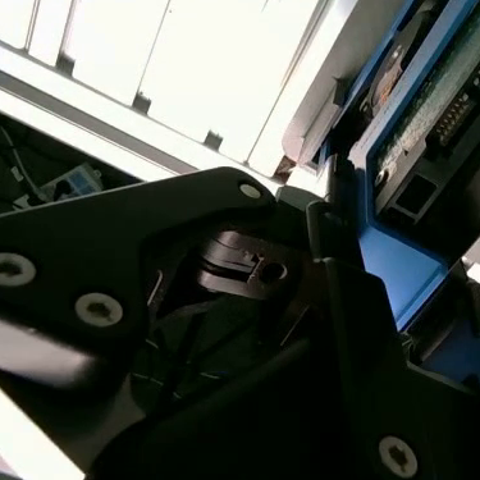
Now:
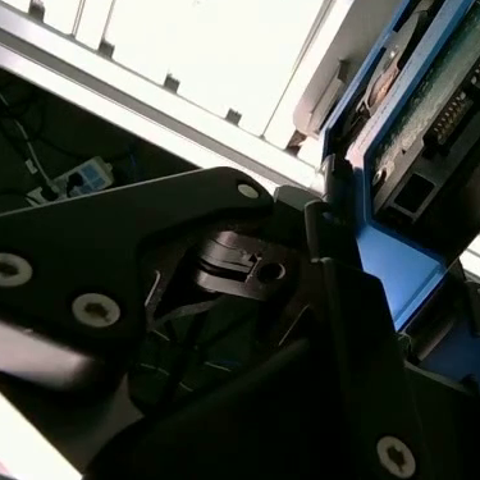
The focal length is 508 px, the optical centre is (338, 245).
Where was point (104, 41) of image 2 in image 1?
[62, 55]
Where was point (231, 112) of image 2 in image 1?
[210, 135]
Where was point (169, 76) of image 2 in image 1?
[139, 95]
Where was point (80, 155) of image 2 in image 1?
[68, 161]
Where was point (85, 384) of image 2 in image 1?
on the gripper
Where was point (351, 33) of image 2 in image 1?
[348, 46]
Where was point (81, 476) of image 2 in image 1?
on the gripper
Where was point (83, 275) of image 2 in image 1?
on the gripper
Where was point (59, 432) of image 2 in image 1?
on the gripper
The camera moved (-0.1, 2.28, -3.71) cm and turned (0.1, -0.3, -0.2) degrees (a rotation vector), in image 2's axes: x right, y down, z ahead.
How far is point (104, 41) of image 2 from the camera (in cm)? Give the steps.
Match in image 1: (62, 55)
Lens distortion: small
Corrected for the turn = (62, 55) rotated by (-0.1, 0.3, 0.2) degrees = (66, 56)
Shift in x = 66 - 104 = -38 px
Pixels from centre = 66 - 338 = -272 px
Depth = (focal length * move right - pixels from centre * move ahead) / shift = (508 * (-0.1) - (-272) * (-3.71)) / (-38) = (-50.8 - 1009.12) / (-38) = -1059.92 / (-38) = 27.9 cm
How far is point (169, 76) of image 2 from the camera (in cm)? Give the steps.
Match in image 1: (139, 95)
Lens distortion: small
Corrected for the turn = (139, 95) rotated by (-0.1, 0.3, 0.2) degrees = (143, 96)
Shift in x = 143 - 169 = -26 px
Pixels from centre = 143 - 338 = -195 px
Depth = (focal length * move right - pixels from centre * move ahead) / shift = (508 * (-0.1) - (-195) * (-3.71)) / (-26) = (-50.8 - 723.45) / (-26) = -774.25 / (-26) = 29.8 cm
